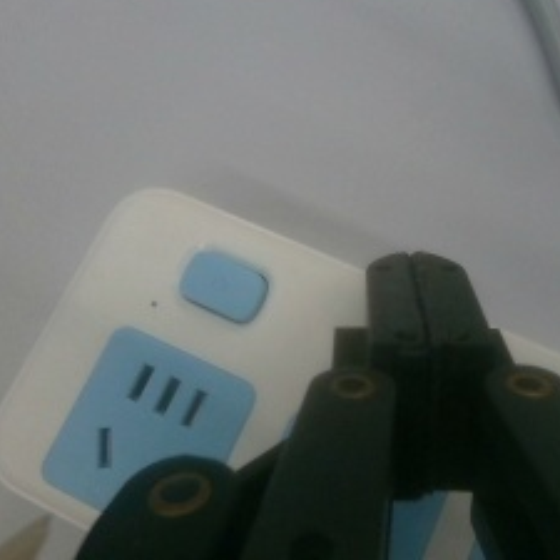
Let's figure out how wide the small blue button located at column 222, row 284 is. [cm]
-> 1.2 centimeters
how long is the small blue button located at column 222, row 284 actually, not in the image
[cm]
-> 1.8 centimeters
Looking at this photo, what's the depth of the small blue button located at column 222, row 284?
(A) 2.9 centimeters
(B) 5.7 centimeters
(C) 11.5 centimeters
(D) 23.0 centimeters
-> (C) 11.5 centimeters
